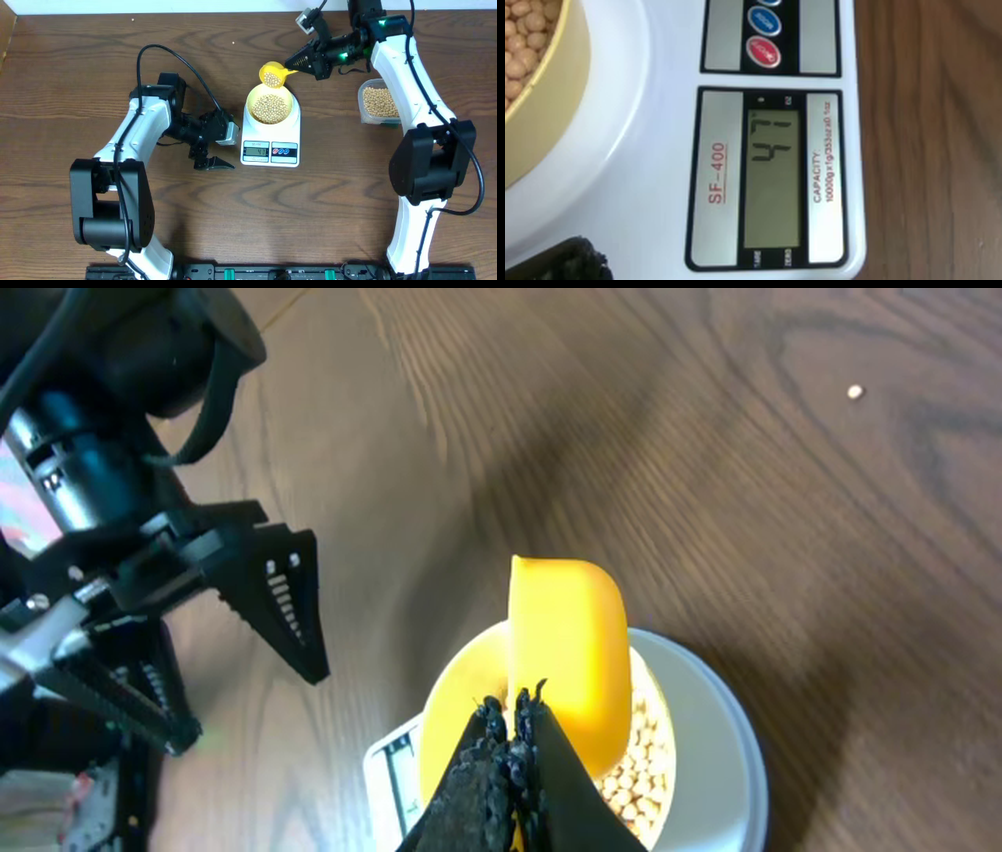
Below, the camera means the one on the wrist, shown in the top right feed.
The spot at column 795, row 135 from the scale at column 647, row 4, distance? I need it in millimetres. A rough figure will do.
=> 83
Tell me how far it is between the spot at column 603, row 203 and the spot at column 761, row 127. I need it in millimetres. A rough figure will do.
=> 60
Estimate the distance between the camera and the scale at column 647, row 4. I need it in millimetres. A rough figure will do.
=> 222
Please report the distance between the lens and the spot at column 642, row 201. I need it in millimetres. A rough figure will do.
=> 194
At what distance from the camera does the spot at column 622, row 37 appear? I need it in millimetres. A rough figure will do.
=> 201
